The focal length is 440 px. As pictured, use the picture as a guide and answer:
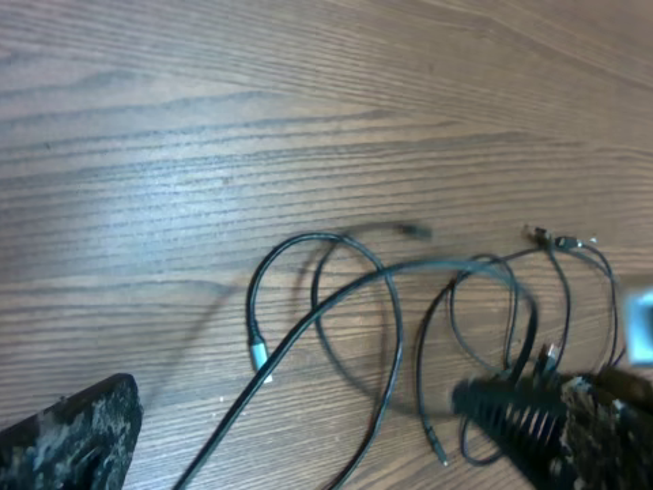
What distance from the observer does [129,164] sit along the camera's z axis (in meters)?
0.267

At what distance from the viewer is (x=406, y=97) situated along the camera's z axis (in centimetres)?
35.7

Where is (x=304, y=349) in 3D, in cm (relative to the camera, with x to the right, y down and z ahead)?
(-1.6, 7.5, 32.0)

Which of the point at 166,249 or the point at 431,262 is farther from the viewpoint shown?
the point at 431,262

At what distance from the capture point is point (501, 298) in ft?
1.358

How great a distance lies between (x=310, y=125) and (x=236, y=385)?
18.6 cm

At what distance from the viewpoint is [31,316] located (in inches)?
9.74

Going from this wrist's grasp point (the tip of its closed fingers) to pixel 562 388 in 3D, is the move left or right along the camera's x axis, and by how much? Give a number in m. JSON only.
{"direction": "right", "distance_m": 0.121}

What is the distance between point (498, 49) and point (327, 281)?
0.277 m

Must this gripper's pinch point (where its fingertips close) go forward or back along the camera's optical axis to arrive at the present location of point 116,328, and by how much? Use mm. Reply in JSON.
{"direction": "forward", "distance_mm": 171}

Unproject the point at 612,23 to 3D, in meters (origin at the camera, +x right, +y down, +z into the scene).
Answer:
(0.338, -0.261, 0.492)

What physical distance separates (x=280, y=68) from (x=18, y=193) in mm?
174

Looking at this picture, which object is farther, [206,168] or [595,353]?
[595,353]

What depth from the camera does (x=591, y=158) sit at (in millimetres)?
476

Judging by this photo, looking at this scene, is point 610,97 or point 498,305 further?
point 610,97

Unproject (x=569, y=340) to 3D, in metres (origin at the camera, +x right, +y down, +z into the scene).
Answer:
(0.267, 0.106, 0.465)

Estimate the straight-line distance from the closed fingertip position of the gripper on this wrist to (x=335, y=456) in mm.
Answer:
270

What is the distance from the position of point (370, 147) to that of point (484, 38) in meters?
0.170

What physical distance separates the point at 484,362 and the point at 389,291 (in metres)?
0.132

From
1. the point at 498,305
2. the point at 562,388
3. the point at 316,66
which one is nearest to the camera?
the point at 562,388

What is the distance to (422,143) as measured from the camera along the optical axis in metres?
0.365

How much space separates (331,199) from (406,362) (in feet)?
0.489

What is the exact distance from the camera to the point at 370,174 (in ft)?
1.126

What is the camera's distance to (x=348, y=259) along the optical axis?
1.101 ft

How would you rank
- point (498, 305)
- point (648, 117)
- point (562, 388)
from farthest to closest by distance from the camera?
point (648, 117) > point (498, 305) > point (562, 388)

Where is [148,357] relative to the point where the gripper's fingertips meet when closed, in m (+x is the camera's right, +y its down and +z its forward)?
(-0.113, 0.034, 0.178)

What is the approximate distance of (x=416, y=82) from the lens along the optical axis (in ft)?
1.187
